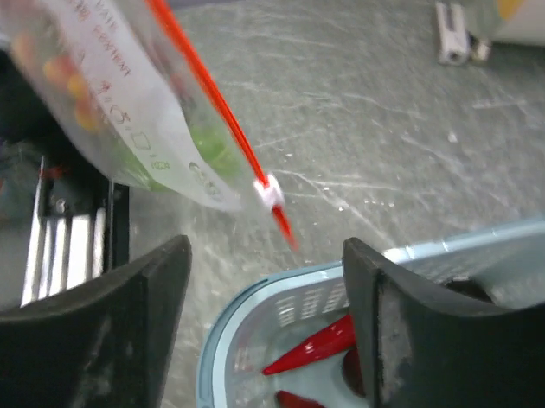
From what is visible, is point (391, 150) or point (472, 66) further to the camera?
point (472, 66)

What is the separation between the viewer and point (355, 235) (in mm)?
402

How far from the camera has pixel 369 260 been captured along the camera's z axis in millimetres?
110

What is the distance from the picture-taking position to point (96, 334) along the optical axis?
0.075 m

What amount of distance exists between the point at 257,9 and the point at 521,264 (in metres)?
0.519

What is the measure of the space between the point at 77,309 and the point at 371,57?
533 mm

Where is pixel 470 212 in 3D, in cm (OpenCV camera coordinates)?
(24.2, 1.0, 40.8)

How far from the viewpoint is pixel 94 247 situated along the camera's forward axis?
0.408 m

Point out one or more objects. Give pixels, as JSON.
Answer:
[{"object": "white slider", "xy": [269, 194]}]

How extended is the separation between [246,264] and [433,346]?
339mm

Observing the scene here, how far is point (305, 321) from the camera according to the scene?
365 millimetres

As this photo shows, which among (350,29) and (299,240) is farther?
(350,29)

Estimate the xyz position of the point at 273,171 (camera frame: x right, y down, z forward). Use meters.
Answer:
(0.002, -0.042, 0.440)

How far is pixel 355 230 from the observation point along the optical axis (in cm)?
40.5

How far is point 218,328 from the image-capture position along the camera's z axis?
207 mm

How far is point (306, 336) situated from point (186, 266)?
25.3 cm

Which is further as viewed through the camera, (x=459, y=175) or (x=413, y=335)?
(x=459, y=175)

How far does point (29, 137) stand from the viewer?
1.149 ft
